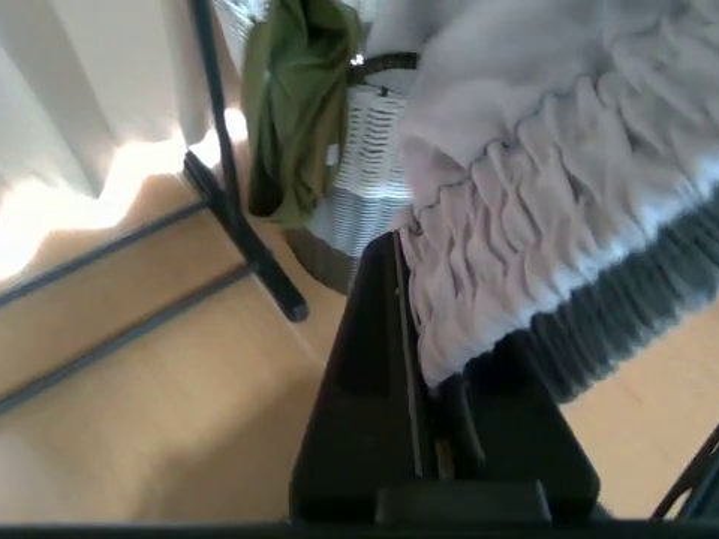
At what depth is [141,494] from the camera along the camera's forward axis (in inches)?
26.90

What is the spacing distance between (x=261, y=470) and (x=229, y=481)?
0.148 ft

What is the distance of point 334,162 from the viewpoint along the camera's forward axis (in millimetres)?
521

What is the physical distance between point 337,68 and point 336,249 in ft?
1.084

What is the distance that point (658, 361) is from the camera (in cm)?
89.5

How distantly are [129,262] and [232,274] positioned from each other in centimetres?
17.3

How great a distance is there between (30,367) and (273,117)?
1.876ft

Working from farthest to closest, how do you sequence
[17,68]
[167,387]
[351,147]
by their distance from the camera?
[167,387] → [17,68] → [351,147]

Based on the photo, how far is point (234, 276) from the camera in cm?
85.0

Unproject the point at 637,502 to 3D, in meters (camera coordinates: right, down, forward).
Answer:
(0.445, 0.374, 0.766)

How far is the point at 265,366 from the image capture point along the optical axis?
787 millimetres

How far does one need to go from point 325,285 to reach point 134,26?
1.585 ft

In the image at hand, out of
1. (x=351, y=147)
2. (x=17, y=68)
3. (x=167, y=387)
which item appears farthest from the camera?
(x=167, y=387)

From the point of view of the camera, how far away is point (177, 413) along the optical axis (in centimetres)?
73.9

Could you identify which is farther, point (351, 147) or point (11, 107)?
point (11, 107)

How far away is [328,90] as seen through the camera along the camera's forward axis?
0.449m

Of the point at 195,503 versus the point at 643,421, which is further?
the point at 643,421

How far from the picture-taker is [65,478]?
2.235ft

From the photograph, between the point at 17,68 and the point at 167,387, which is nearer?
the point at 17,68

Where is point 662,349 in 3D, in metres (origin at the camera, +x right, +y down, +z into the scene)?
(0.574, 0.152, 0.905)

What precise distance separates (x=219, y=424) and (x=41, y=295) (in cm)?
35.9

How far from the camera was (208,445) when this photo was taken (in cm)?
72.2

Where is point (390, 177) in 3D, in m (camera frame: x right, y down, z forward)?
(0.034, -0.103, 0.548)
